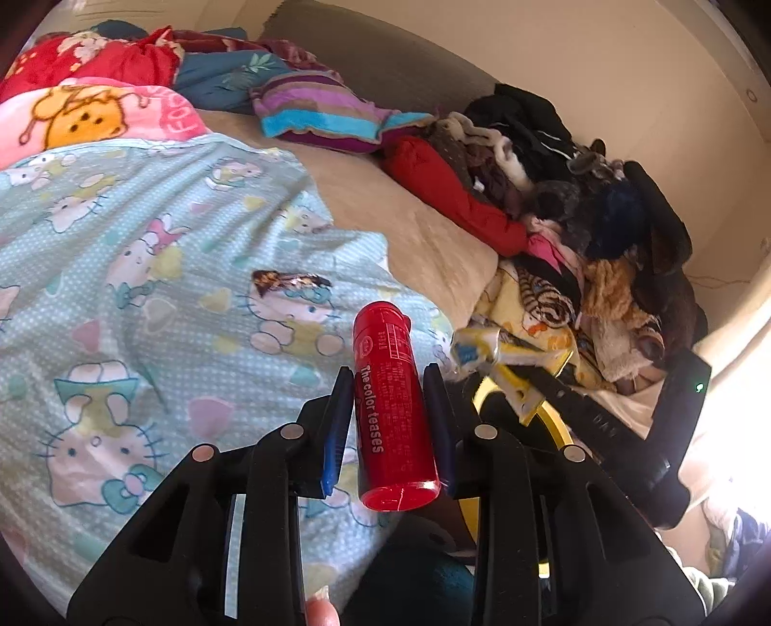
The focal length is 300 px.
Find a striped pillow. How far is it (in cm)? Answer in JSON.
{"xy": [328, 116], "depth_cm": 59.2}
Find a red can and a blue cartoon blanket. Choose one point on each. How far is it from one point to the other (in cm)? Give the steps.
Red can: at (391, 410), depth ~ 9.5 cm
Blue cartoon blanket: at (145, 289), depth ~ 19.0 cm
Gap in the image plane ~ 21.1 cm
Depth gap = 19.0 - 9.5 = 9.5 cm
Straight-line distance = sqrt(gap in the image plane**2 + depth gap**2) = sqrt(21.1**2 + 9.5**2) = 23.1 cm
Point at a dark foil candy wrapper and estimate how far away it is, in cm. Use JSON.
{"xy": [289, 280], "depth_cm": 29.3}
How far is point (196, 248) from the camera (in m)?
0.248
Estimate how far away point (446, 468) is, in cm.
7.2
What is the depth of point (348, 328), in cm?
30.2
